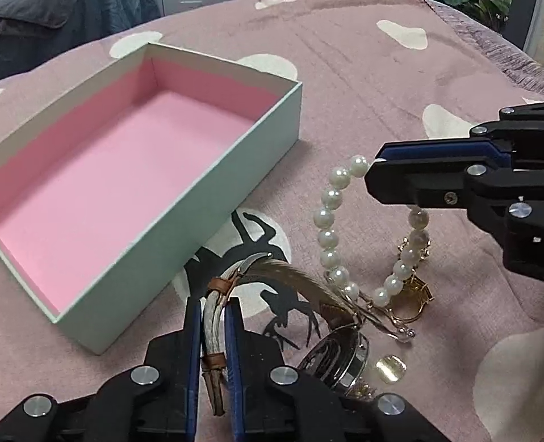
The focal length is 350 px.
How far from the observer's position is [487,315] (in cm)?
16.1

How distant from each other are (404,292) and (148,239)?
132 millimetres

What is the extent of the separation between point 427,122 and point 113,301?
254 millimetres

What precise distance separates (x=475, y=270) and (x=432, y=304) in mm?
39

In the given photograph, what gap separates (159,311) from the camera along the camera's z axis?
172 mm

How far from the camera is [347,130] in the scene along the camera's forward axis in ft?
0.84

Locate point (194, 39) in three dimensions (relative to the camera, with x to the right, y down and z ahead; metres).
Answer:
(-0.081, -0.208, 0.352)

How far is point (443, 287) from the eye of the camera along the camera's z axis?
0.18 meters

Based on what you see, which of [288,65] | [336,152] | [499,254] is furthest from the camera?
[288,65]

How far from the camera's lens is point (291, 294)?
179mm

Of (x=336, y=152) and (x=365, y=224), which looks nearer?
(x=365, y=224)

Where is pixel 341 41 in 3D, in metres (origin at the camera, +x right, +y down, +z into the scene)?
(0.082, -0.192, 0.340)

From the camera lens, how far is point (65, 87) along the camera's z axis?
0.30 metres

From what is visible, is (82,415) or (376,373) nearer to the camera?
(82,415)

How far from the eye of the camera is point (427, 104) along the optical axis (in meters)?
0.27

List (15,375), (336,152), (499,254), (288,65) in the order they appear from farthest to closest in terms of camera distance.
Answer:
(288,65), (336,152), (499,254), (15,375)

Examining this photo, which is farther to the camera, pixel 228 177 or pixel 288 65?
pixel 288 65

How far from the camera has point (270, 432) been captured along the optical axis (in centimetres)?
6.7

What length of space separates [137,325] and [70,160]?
0.15 metres

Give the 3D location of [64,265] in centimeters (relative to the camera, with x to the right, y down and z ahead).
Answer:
(-12.3, 2.8, 18.2)

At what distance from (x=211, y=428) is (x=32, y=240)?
164mm

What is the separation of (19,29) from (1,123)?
0.52m

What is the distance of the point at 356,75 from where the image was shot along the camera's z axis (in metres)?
0.30
